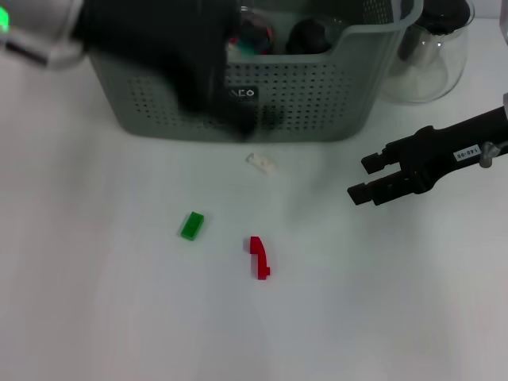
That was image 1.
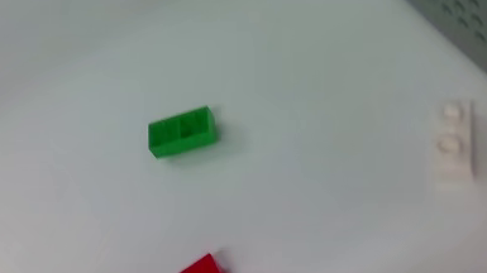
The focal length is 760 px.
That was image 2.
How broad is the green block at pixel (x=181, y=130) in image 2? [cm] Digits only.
1.8
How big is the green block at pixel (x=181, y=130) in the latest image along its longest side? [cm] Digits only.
3.5
